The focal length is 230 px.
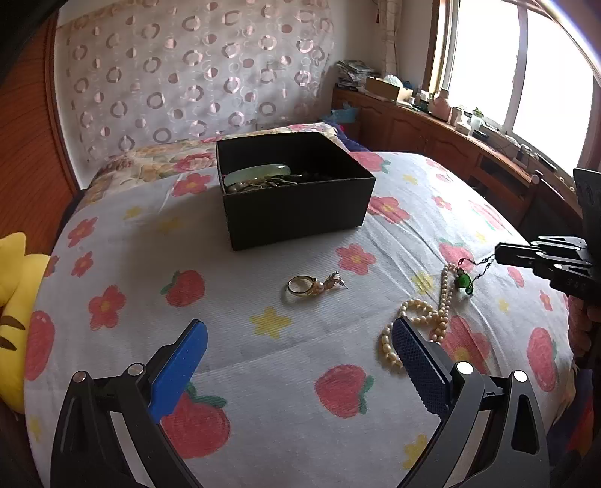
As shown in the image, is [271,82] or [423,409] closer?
[423,409]

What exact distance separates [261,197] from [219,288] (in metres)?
0.074

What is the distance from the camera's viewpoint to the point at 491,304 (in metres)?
0.165

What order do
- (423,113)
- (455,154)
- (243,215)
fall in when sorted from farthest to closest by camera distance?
(423,113)
(455,154)
(243,215)

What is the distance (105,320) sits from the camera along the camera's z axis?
0.430 feet

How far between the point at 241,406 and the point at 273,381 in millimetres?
25

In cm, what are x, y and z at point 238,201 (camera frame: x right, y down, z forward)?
(-4.3, -3.8, 15.4)

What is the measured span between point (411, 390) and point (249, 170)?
22.1cm

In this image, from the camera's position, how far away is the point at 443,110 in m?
1.149

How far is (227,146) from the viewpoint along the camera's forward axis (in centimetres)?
22.9

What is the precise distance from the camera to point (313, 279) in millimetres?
166

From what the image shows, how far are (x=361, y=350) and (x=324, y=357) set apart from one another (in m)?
0.025

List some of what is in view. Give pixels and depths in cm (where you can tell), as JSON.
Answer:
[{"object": "pale green bangle", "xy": [259, 173]}, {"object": "yellow plush toy", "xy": [11, 300]}, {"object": "pearl necklace", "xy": [425, 319]}, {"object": "wooden counter", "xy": [451, 139], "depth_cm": 102.5}, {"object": "earring", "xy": [330, 282], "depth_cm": 16.7}, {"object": "green pendant", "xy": [465, 280], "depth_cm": 17.2}]

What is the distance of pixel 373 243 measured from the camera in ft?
0.689

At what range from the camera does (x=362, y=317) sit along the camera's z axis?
0.514 ft

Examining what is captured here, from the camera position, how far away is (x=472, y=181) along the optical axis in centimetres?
100.3

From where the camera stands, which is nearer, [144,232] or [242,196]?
[242,196]

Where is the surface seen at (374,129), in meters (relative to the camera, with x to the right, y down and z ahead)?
(0.586, -0.997, 1.567)
